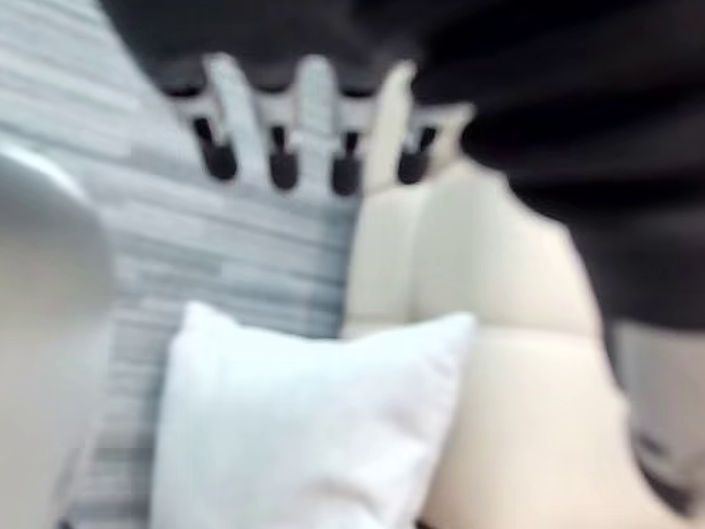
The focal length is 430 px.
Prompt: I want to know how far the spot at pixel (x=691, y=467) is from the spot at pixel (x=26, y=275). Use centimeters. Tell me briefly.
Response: Just about 24.7 cm.

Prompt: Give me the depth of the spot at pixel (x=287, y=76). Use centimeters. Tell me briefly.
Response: Depth: 9.3 cm.

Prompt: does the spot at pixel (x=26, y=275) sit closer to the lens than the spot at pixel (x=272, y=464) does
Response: yes

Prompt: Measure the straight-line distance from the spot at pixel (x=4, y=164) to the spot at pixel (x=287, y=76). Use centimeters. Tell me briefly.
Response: Approximately 12.6 cm.

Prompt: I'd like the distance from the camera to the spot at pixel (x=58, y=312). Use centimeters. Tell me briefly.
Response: 16.8 cm or so.

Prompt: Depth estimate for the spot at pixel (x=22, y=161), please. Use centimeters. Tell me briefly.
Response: 15.6 cm or so.

